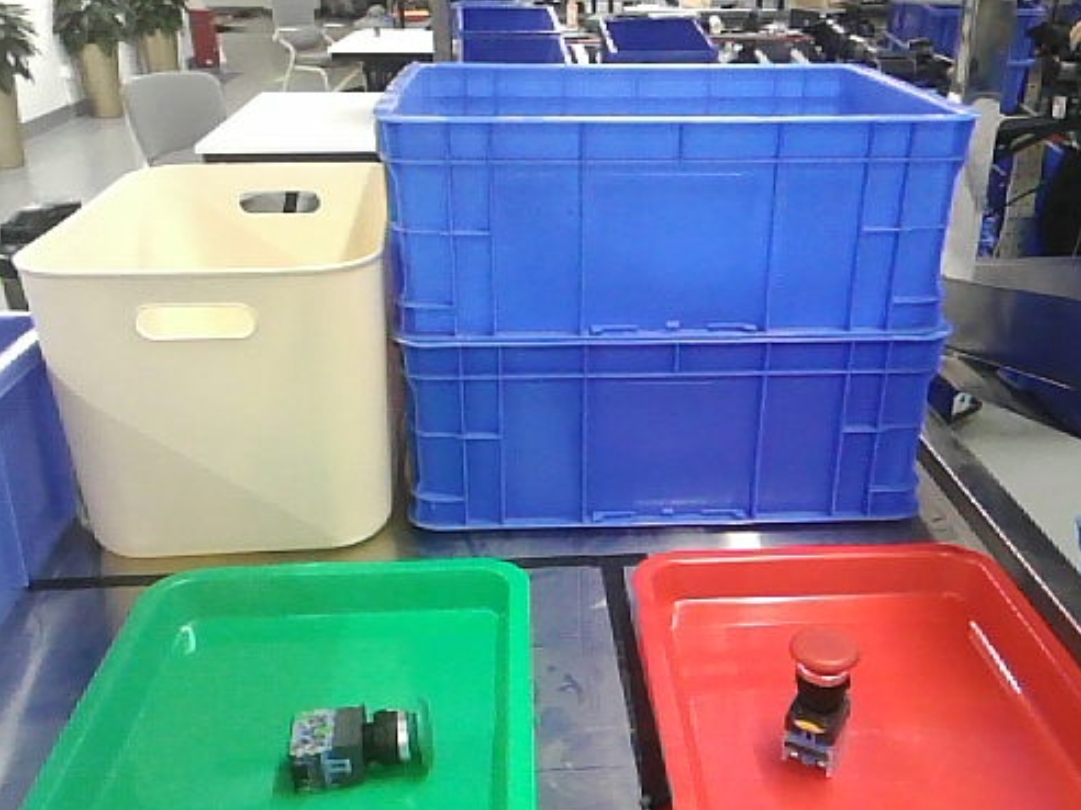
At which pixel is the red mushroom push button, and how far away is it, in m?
(822, 657), 0.597 m
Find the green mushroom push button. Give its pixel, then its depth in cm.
(326, 745), 60.7 cm
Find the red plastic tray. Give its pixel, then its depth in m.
(974, 782), 0.617 m
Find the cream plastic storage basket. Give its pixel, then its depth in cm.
(216, 350), 75.0 cm
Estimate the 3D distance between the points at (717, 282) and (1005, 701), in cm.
34.9
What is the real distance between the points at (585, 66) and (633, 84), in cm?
4.9
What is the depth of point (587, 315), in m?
0.799
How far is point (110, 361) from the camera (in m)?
0.753
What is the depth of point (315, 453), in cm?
79.1
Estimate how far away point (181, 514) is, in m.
0.813
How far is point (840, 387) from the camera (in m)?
0.828
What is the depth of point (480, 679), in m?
0.701
